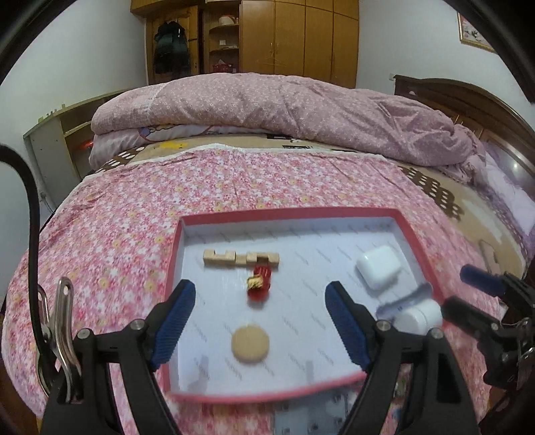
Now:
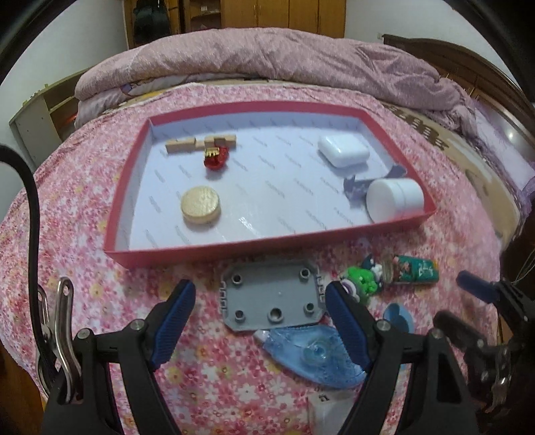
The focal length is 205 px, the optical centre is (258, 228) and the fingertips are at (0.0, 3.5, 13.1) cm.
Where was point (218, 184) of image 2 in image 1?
[263, 316]
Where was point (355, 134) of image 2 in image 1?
[388, 237]
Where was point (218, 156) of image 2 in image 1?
[262, 285]
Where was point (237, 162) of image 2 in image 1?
[281, 287]
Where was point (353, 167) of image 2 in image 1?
[386, 286]
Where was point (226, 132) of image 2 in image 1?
[267, 242]
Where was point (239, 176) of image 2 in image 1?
[284, 306]
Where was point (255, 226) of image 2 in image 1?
[301, 363]
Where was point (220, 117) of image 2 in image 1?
[260, 223]
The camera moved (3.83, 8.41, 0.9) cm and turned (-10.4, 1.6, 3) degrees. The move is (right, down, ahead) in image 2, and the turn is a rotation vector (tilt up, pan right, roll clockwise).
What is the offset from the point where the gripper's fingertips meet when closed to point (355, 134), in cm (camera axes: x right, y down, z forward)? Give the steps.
In image 1: (388, 237)
Lens distortion: too large to triangulate
Depth ~ 23.5 cm
Right of the camera ~ 13.1 cm
Down from the camera ~ -12.8 cm
Offset = (right, down, depth) - fingertips = (13.1, -12.8, 23.5) - (0.0, 3.5, 13.1) = (13.1, -16.3, 10.4) cm
Between the fingers? no
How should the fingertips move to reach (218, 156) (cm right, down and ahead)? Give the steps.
In image 1: (262, 285)
Lens distortion: small
With the camera's turn undone = (262, 285) rotated by (10.4, -1.6, -3) degrees = (258, 246)
Parallax in y = 246 - 156 = 90 px
Pixels from centre = 246 - 228 = 18 px
Depth = (focal length * move down - pixels from centre * move ahead) / parallax = (205 * 8.41 - 18 * 0.9) / 90 = (1724.05 - 16.2) / 90 = 1707.85 / 90 = 19.0 cm
Right of the camera ~ -4.0 cm
Down from the camera ~ -7.0 cm
Offset = (right, down, depth) - fingertips = (-4.0, -7.0, 19.0) - (0.0, 3.5, 13.1) = (-4.0, -10.5, 5.9) cm
Between the fingers? no
